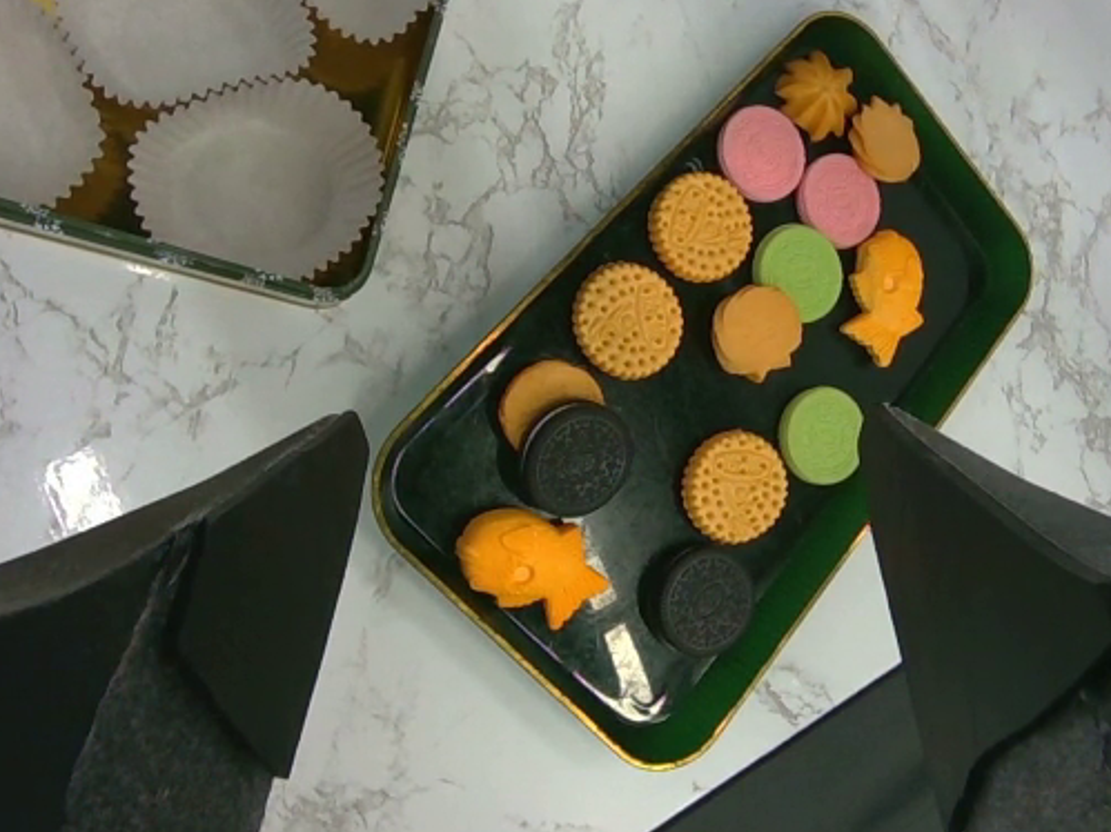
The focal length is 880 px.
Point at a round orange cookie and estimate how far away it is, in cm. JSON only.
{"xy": [626, 303], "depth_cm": 36.1}
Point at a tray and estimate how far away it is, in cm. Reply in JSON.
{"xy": [655, 701], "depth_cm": 36.6}
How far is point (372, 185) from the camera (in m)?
0.307
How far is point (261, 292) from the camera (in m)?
0.299
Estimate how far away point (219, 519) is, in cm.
9.6
